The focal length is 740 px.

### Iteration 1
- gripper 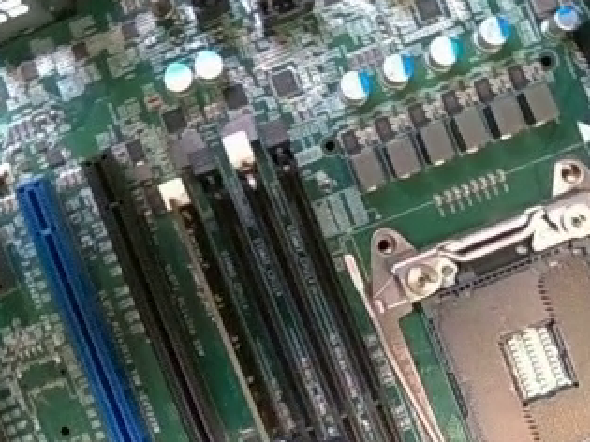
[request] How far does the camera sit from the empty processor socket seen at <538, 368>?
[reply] 21.3cm

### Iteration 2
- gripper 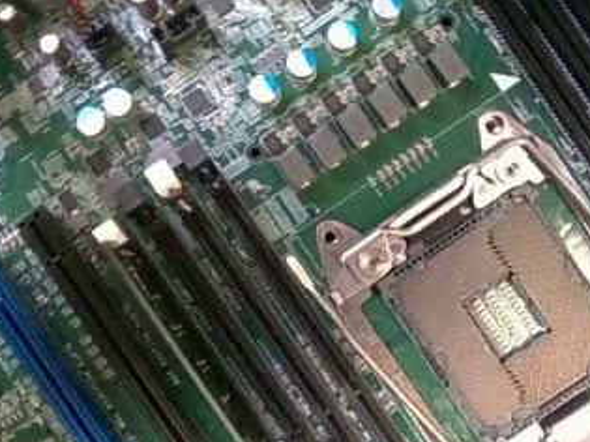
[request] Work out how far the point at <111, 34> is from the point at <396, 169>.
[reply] 8.7cm

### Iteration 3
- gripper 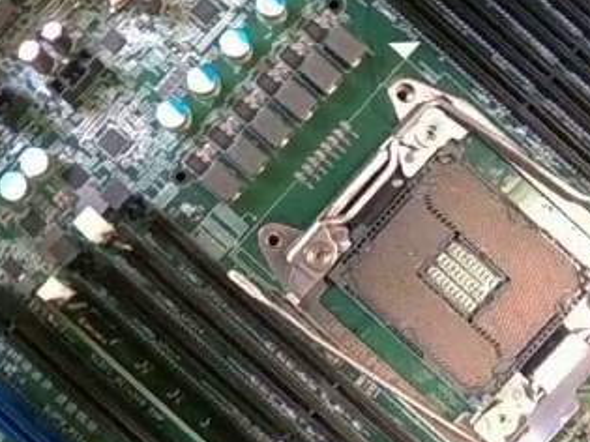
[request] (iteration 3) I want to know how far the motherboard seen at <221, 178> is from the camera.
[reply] 20.6cm
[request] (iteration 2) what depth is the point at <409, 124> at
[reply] 21.5cm
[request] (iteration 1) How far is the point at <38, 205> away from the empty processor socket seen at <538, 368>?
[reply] 14.9cm
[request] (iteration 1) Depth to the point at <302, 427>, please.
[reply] 20.7cm
